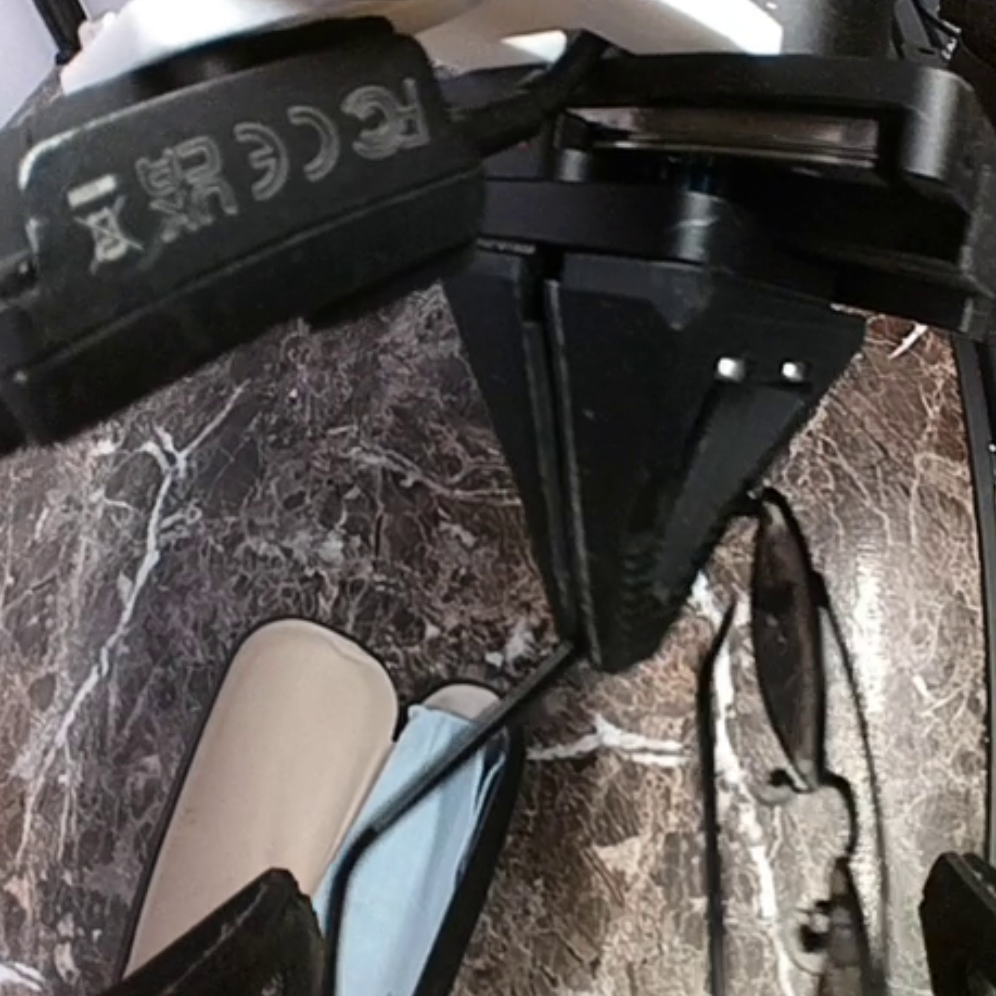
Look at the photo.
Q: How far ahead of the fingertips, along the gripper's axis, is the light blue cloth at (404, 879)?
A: Around 81 millimeters
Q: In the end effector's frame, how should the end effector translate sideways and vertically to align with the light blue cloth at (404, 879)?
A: Left: 65 millimeters; down: 98 millimeters
